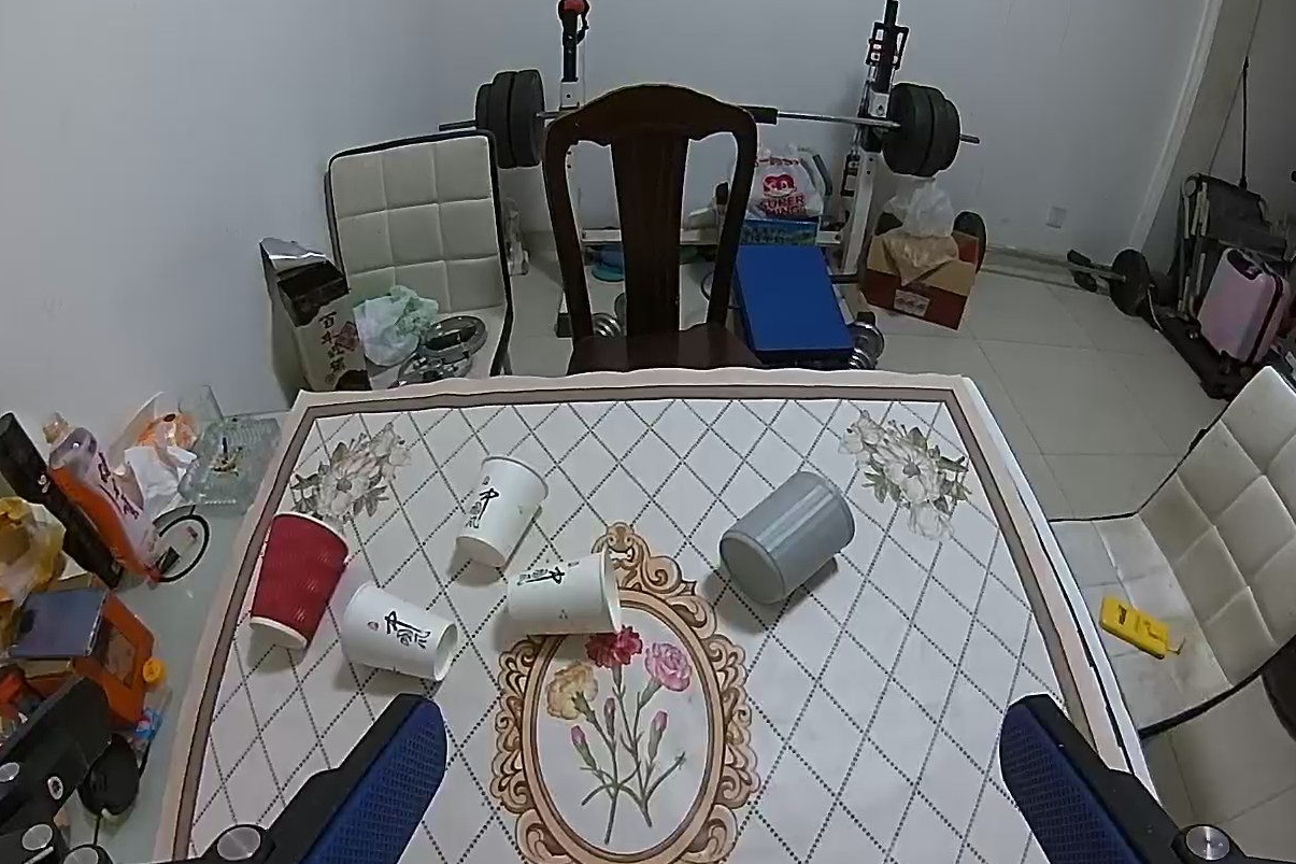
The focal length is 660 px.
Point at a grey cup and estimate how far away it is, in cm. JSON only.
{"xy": [802, 523], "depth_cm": 57.1}
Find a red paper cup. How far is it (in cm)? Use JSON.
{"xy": [307, 552], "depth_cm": 52.9}
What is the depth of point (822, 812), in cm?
48.0
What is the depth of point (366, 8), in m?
1.15
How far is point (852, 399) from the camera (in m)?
0.80
